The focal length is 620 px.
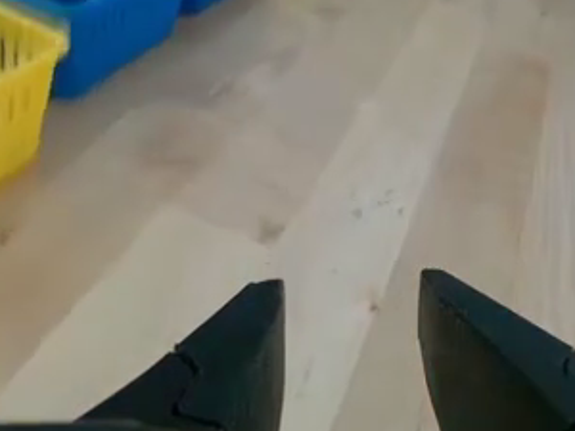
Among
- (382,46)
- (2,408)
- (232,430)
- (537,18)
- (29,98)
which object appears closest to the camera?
(232,430)

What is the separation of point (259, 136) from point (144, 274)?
101mm

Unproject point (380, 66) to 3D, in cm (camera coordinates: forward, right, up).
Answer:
(37.2, 5.6, 9.1)

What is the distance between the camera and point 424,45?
0.40m

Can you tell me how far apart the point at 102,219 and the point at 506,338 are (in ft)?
0.64

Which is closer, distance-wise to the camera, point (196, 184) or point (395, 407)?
point (395, 407)

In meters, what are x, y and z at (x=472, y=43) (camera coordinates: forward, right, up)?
(0.416, 0.126, 0.117)

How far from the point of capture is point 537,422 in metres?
0.07

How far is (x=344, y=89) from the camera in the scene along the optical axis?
13.57 inches

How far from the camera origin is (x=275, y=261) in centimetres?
24.6

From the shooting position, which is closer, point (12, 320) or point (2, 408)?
point (2, 408)

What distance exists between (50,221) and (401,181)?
15.7 cm

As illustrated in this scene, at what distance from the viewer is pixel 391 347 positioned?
22.6 cm

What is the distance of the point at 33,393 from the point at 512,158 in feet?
0.83

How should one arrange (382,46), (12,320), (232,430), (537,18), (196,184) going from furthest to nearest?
(537,18) → (382,46) → (196,184) → (12,320) → (232,430)

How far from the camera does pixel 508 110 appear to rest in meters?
0.36

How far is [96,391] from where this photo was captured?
0.20 meters

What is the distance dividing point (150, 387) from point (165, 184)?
20.4cm

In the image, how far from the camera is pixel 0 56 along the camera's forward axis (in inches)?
9.52

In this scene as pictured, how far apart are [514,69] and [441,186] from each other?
149 mm

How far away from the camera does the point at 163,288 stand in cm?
22.7

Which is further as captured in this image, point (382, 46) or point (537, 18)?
point (537, 18)

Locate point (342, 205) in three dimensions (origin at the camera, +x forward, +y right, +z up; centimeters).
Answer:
(27.6, 2.4, 0.4)
